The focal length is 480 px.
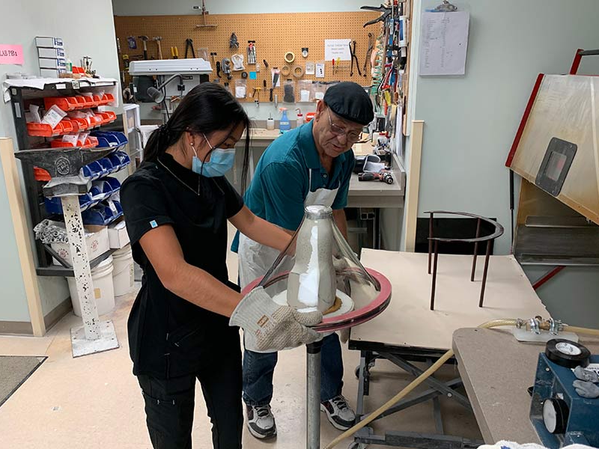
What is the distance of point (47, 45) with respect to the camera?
8.64ft

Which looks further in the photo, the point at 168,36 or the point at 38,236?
the point at 168,36

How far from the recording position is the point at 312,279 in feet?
3.74

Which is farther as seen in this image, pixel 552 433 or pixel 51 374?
pixel 51 374

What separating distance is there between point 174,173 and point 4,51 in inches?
68.6

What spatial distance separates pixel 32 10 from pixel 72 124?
63 centimetres

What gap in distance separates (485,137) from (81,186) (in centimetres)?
188

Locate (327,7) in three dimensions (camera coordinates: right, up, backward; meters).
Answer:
(0.28, 2.16, -4.74)

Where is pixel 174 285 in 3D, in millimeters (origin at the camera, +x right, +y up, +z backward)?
(-289, -142, -1106)

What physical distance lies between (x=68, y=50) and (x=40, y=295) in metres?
1.51

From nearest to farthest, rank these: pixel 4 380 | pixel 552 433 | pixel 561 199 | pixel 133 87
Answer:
1. pixel 552 433
2. pixel 561 199
3. pixel 4 380
4. pixel 133 87

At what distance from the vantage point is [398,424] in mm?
2029

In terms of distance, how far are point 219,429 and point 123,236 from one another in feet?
6.07

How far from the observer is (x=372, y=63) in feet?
14.5

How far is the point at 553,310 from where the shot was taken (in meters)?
2.15

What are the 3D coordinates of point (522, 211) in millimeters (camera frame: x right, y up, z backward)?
(954, 56, -2044)

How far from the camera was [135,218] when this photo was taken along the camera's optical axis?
1.11 m

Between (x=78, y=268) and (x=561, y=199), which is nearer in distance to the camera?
(x=561, y=199)

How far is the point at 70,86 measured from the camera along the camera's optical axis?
2.59 meters

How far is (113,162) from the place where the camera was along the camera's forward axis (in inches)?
114

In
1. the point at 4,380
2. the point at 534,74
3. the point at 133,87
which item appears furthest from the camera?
the point at 133,87

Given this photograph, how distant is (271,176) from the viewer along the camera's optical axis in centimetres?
163

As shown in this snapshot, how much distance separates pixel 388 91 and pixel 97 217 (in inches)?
80.2
